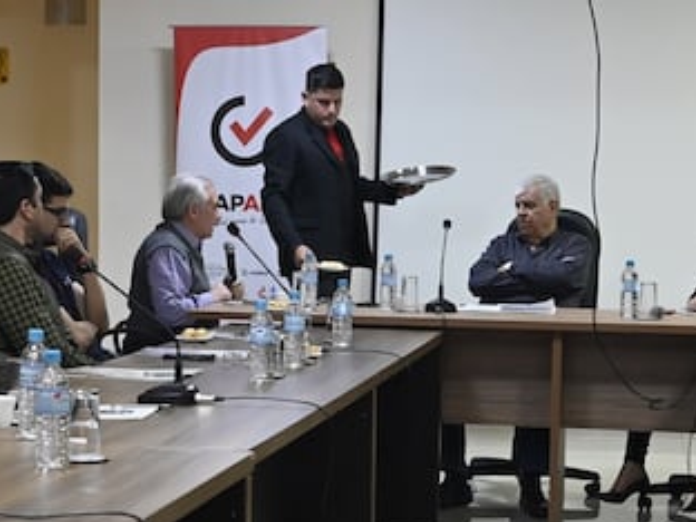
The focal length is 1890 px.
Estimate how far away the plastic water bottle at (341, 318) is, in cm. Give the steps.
Endpoints: (341, 279), (341, 349)
Physical size ≈ 21.3 cm
Apparent size = 349 - 279 = 70 px
Distance from the camera = focal length * physical size / apparent size = 1890 * 21.3 / 70 = 575.1 cm
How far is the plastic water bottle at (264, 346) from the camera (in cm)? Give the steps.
Endpoints: (262, 298), (262, 383)
Physical size ≈ 21.1 cm
Apparent size = 383 - 298 = 85 px
Distance from the camera = focal length * physical size / apparent size = 1890 * 21.1 / 85 = 469.2 cm
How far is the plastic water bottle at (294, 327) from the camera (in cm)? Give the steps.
Endpoints: (294, 293), (296, 370)
Physical size ≈ 20.3 cm
Apparent size = sqrt((296 - 294)^2 + (370 - 293)^2) = 77 px
Distance from the camera = focal length * physical size / apparent size = 1890 * 20.3 / 77 = 498.3 cm
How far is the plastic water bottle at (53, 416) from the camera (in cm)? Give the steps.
Endpoints: (53, 349), (53, 470)
Physical size ≈ 19.8 cm
Apparent size = 470 - 349 = 121 px
Distance from the camera = focal length * physical size / apparent size = 1890 * 19.8 / 121 = 309.3 cm
